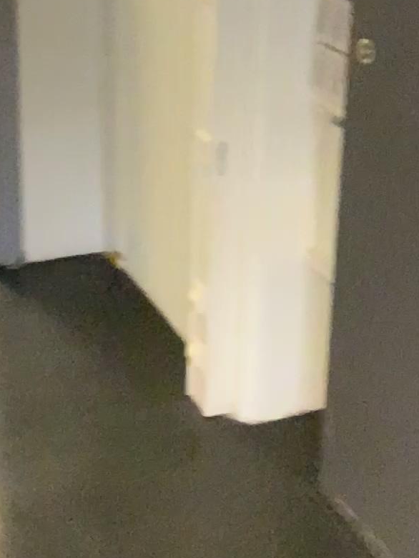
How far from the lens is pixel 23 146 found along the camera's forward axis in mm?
3588

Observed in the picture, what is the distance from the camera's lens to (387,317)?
2.25 meters

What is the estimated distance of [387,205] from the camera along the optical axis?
7.15 feet

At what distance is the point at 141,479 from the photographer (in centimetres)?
270

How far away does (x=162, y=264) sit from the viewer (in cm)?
331

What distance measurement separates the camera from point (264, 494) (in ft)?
8.69

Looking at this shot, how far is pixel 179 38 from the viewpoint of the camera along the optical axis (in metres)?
2.95

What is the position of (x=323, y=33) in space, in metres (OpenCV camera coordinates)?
(0.26, -0.55, 2.51)

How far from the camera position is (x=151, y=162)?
328cm

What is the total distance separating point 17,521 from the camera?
254cm
